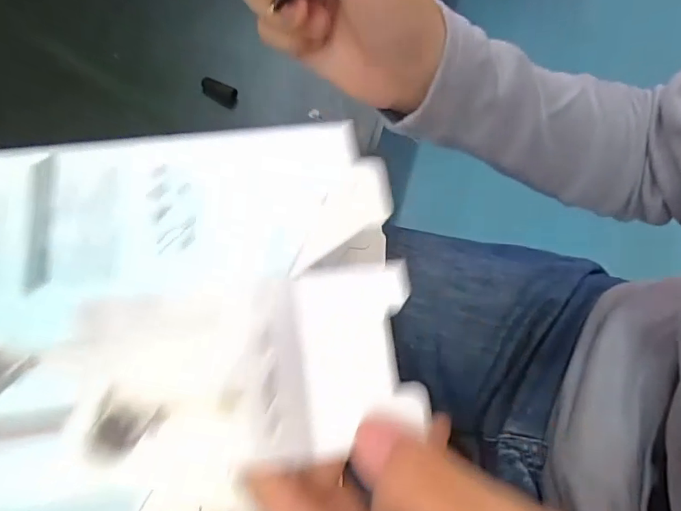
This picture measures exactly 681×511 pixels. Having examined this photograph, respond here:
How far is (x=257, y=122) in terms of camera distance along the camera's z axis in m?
0.364

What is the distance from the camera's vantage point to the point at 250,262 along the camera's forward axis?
17.2 cm

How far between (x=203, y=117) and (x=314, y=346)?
0.801ft

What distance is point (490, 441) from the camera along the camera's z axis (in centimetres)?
41.4

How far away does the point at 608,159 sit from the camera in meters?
0.313

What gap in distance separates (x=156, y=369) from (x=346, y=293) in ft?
0.212

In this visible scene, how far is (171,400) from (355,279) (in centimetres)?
6.9

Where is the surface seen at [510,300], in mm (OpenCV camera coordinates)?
(146, 39, 441)

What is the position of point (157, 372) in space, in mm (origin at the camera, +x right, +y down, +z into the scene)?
(-56, 36, 158)

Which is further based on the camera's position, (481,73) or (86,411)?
(481,73)

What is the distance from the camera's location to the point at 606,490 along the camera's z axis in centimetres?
31.3

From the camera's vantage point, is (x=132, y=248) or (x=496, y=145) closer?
(x=132, y=248)

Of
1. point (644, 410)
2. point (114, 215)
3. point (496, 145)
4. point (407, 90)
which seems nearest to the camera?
point (114, 215)

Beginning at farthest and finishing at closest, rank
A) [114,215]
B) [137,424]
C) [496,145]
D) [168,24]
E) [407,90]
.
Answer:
[168,24]
[496,145]
[407,90]
[114,215]
[137,424]

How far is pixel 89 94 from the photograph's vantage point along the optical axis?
1.127 ft

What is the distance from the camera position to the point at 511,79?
263mm

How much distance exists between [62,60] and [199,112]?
9.5 cm

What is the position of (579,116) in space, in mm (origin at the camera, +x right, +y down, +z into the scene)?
(138, -81, 296)

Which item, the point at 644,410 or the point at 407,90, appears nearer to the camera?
the point at 407,90

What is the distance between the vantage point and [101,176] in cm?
18.0

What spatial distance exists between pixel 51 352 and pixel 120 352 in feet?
0.067

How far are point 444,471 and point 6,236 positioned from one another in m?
0.158

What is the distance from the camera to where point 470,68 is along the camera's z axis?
246 mm
